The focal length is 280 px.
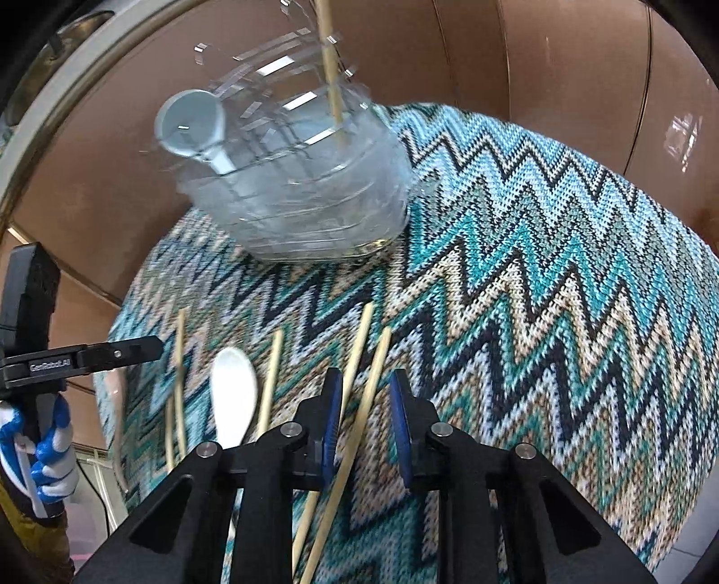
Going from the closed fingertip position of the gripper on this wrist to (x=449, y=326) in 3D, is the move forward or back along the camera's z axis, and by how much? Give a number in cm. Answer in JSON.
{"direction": "forward", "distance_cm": 1.9}

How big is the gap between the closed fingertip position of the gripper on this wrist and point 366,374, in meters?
0.022

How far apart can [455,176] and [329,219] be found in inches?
4.66

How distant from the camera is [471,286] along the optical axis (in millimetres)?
155

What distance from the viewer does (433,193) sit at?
19.5 centimetres

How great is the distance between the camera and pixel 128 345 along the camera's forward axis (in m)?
0.141

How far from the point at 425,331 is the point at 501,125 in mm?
226

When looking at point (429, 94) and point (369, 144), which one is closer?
point (369, 144)

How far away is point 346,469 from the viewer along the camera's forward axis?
0.129m

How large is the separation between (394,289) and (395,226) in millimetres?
41

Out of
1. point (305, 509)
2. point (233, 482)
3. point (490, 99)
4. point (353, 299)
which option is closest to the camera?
point (233, 482)

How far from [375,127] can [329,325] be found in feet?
0.391

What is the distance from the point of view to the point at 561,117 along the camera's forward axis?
54.9 centimetres

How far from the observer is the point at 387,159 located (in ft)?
0.450

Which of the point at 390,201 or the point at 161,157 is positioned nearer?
the point at 390,201

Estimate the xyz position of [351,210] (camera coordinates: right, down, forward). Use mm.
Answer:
(-8, -52, 144)

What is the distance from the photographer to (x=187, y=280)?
247mm

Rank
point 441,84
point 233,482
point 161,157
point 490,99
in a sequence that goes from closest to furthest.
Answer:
1. point 233,482
2. point 161,157
3. point 441,84
4. point 490,99

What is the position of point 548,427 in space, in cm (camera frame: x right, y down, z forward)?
(9.1, 6.1, 10.7)

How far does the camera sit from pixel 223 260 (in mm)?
238

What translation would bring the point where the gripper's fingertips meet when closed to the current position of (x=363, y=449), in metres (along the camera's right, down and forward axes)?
(-0.002, 0.039, 0.004)

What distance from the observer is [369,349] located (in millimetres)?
157

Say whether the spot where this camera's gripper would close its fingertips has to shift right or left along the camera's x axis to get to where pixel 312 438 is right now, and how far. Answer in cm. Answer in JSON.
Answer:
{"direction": "left", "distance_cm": 1.8}

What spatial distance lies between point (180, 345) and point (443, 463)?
238 millimetres

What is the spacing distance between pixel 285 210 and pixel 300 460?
12.7 centimetres

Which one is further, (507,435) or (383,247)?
(383,247)

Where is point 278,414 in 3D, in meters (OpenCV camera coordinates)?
(-0.054, 0.067, 0.155)
